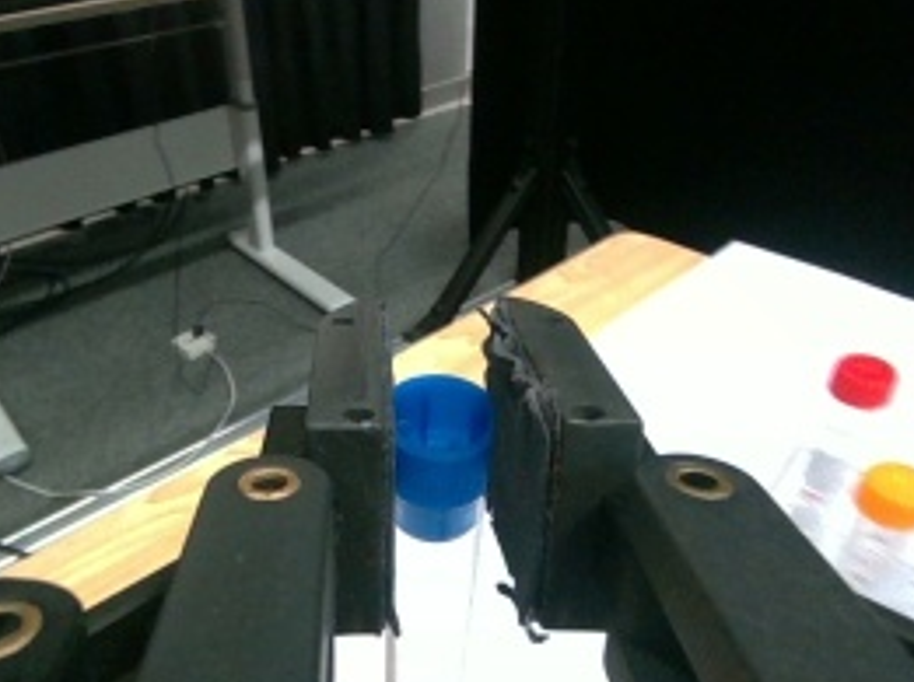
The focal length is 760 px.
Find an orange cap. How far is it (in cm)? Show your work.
Location: (894, 487)
Edge pixels: (883, 522), (910, 469)
Size in pixels = √((910 - 883)² + (522 - 469)²) = 59 px
Actual size ≈ 1.9 cm
Distance from the camera = focal length · actual size / size in pixels = 760 · 1.9 / 59 = 24.5 cm
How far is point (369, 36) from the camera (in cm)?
242.6
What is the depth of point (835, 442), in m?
0.28
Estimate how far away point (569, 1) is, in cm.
131.7
